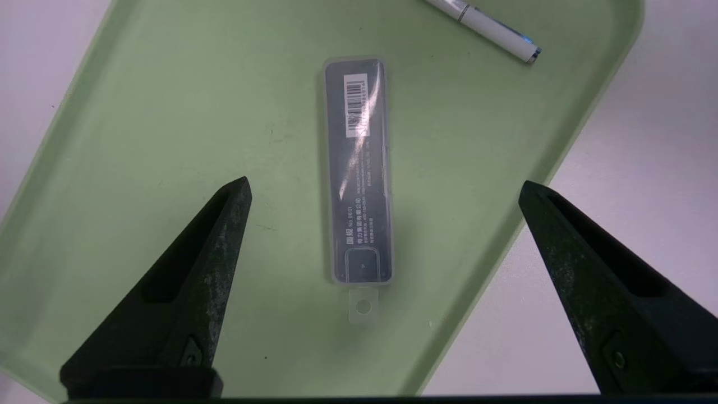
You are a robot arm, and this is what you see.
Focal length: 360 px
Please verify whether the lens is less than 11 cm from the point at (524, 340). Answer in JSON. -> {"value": false}
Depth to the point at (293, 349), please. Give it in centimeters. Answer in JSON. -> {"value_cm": 22}
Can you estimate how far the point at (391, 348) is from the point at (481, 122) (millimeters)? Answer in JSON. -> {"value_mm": 141}
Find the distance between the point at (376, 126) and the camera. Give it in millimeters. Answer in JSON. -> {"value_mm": 197}
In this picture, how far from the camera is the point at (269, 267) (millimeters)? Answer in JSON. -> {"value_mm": 219}
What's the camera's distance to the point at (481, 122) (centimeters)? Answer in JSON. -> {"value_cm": 21}
